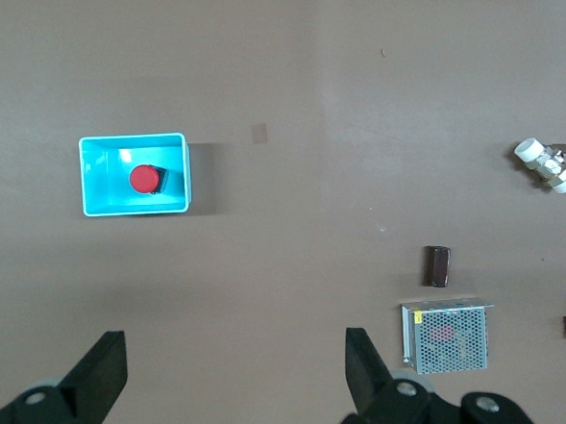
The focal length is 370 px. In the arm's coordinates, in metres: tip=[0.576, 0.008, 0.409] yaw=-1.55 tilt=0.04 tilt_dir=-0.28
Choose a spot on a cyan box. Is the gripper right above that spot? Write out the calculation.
Cyan box: at (134, 138)
Spot straight below the gripper: (252, 223)
Error right in the picture ≈ -0.160 m
Error up in the picture ≈ 0.127 m
Picture right, in the arm's axes = (cos(yaw), sin(yaw)) = (cos(-1.55), sin(-1.55)) = (0.021, -1.000)
Picture up, in the arm's axes = (-sin(yaw), cos(yaw)) = (1.000, 0.021)
Move = error right · picture right + error up · picture up = -0.160 · (0.021, -1.000) + 0.127 · (1.000, 0.021) = (0.124, 0.163) m
New position = tip + move = (0.576, 0.008) + (0.124, 0.163) = (0.700, 0.171) m
Length of the move = √(0.124² + 0.163²) = 0.205 m
Lined up (within 0.02 m)? 0.205 ≥ 0.02, so no
